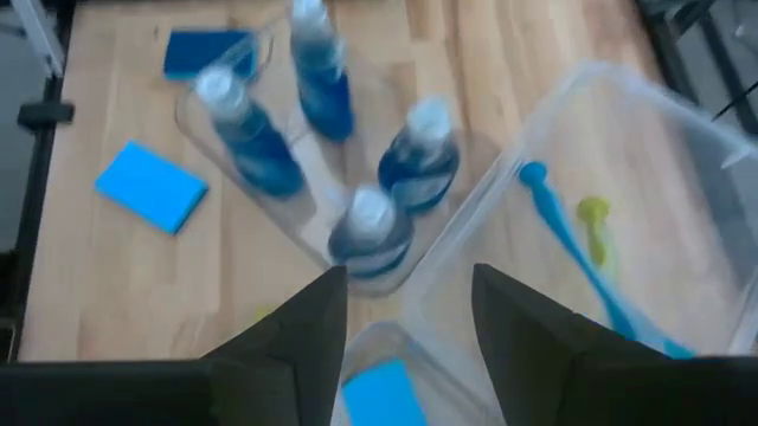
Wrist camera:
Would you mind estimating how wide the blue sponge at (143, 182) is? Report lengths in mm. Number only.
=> 63
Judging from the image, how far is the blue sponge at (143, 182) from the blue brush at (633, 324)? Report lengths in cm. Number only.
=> 45.6
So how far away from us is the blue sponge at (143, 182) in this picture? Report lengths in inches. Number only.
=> 16.1
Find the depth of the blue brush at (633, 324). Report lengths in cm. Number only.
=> 24.2
